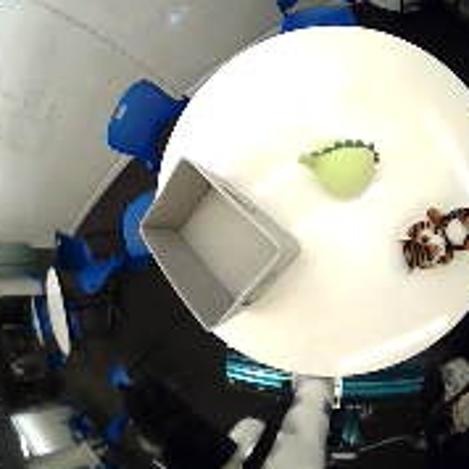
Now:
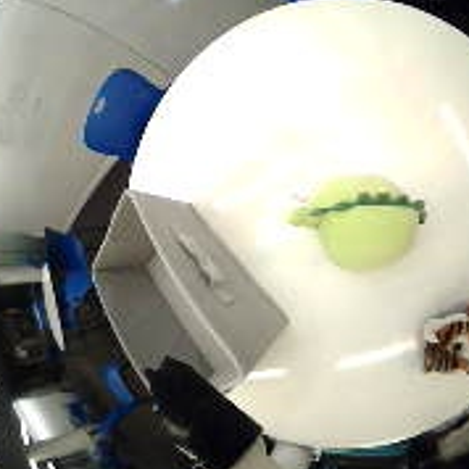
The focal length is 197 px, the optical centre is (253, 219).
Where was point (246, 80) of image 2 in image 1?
[257, 89]
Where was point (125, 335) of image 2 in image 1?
[171, 271]
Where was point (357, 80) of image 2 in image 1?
[333, 86]
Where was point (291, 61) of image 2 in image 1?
[288, 76]
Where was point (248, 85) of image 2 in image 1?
[259, 92]
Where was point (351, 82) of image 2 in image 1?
[329, 88]
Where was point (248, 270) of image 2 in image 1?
[268, 214]
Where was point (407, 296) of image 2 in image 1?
[380, 214]
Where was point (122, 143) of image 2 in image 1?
[142, 141]
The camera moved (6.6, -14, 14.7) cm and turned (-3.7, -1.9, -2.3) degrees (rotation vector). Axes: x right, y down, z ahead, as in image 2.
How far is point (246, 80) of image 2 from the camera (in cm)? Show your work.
Same point in image 1: (257, 89)
Lens distortion: too large to triangulate
Depth by eye ~ 39.4 cm
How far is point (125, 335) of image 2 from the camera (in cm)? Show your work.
Same point in image 1: (171, 271)
Lens distortion: too large to triangulate
Depth by eye ~ 30.6 cm
